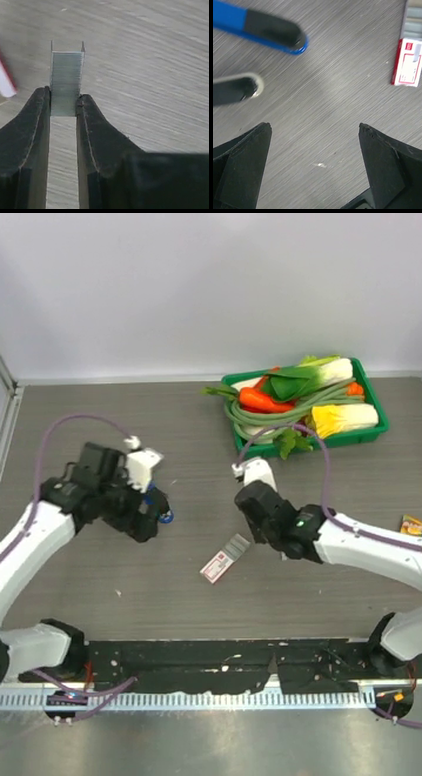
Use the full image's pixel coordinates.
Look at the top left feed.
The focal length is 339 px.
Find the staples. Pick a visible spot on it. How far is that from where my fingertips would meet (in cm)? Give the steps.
Where the fingertips would meet: pixel (63, 100), depth ≈ 14.9 cm
Staples: pixel (67, 72), depth ≈ 13.9 cm
Ahead = object depth - fingertip depth = 13.9 - 14.9 = -1.0 cm
Right of the fingertips ≈ 0.2 cm
Down from the fingertips ≈ -1.2 cm
Straight-line distance = sqrt(ahead^2 + right^2 + down^2) = sqrt((-1.0)^2 + 0.2^2 + (-1.2)^2) = 1.6 cm
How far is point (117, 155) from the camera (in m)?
0.080
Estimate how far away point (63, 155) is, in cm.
23.3
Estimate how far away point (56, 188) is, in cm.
23.4
